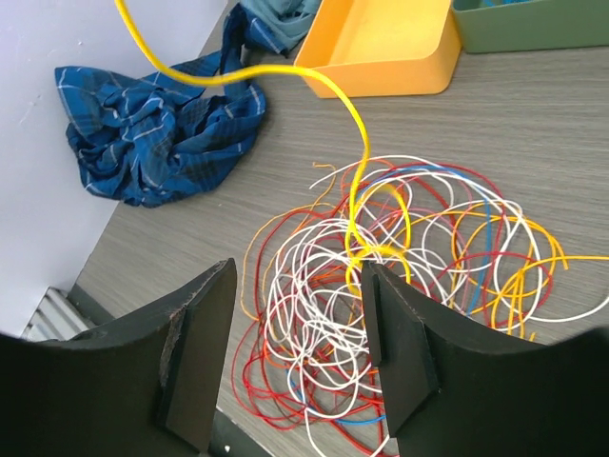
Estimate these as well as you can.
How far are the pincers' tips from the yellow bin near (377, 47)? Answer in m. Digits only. 0.423
